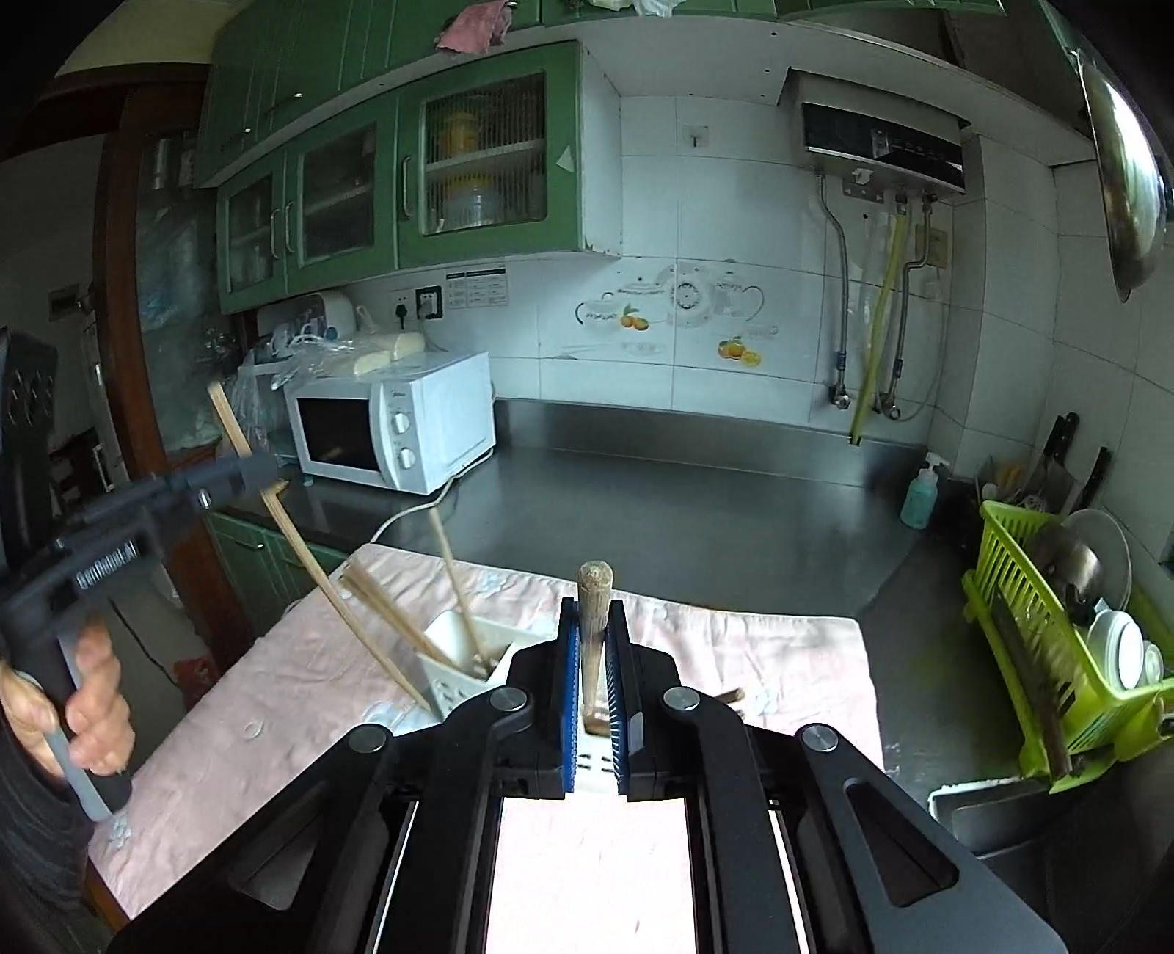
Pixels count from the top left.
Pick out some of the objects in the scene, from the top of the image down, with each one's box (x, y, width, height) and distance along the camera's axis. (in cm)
1. green cabinet: [398, 42, 223, 227], 61.4 cm
2. green cabinet: [218, 92, 180, 221], 72.4 cm
3. white microwave: [285, 352, 210, 143], 82.3 cm
4. soap dispenser bottle: [900, 452, 45, 78], 75.9 cm
5. green cabinet: [206, 514, 140, 122], 96.2 cm
6. pink cloth: [90, 545, 793, 372], 44.5 cm

